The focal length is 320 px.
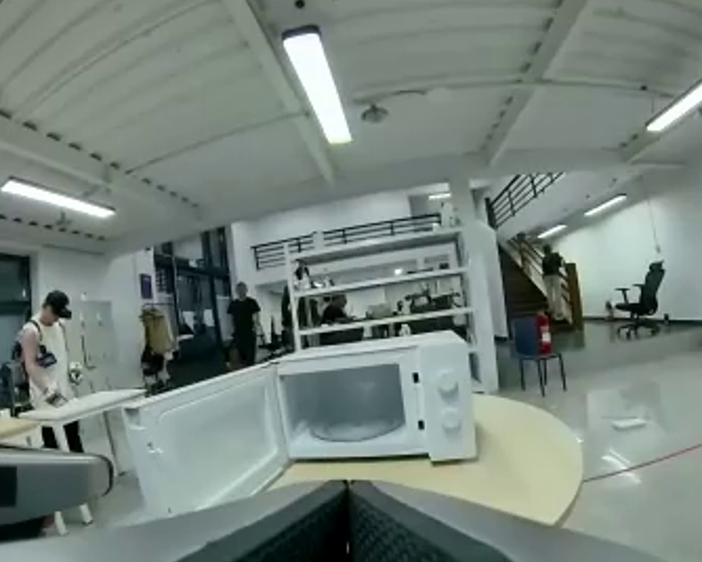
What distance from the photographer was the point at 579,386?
112.21 inches

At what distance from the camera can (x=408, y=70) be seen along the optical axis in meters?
2.29

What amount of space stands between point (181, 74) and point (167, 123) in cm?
58.5

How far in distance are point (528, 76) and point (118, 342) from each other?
5.81m

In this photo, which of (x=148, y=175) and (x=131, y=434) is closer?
(x=131, y=434)

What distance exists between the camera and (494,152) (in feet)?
11.10

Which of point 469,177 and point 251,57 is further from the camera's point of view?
point 469,177

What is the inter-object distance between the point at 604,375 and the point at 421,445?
366.5 centimetres

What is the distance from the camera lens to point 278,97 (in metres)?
2.41

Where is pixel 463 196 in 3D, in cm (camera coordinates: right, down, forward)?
(135.4, -103.9, 373.8)

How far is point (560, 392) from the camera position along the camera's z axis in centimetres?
280.5

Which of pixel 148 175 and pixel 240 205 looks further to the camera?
pixel 240 205

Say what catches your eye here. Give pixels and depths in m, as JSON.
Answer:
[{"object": "microwave", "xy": [373, 396], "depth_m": 0.867}]

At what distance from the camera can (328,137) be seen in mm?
2479

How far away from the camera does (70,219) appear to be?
3.38 m

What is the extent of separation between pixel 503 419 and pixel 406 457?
1.033 feet

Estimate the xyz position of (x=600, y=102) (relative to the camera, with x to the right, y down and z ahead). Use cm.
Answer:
(250.4, -190.1, 260.5)

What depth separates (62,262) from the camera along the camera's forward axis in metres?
3.51
